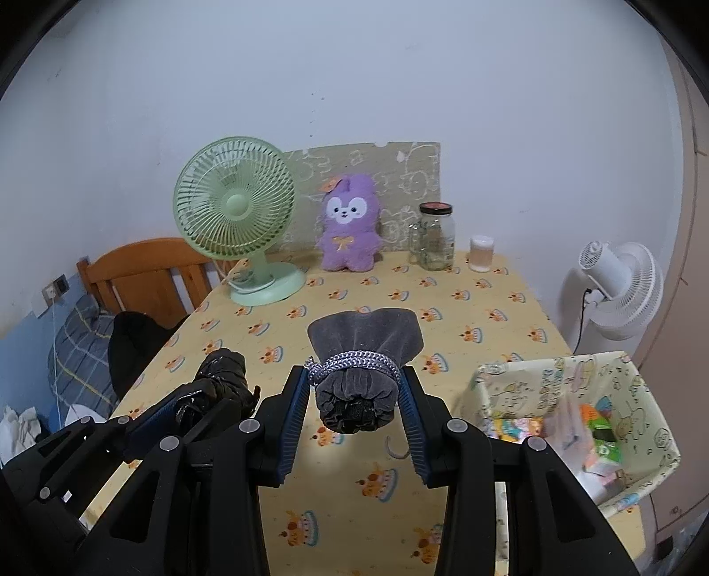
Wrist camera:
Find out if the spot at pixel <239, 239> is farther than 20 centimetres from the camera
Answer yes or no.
yes

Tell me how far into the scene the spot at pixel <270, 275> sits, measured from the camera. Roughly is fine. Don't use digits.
fifty-eight centimetres

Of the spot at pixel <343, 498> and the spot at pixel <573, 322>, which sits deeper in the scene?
the spot at pixel <573, 322>

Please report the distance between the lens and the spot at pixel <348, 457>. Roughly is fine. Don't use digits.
twenty-five centimetres

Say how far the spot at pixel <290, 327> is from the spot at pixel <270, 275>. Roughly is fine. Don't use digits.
eighteen centimetres

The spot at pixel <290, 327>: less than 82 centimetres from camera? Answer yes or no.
yes

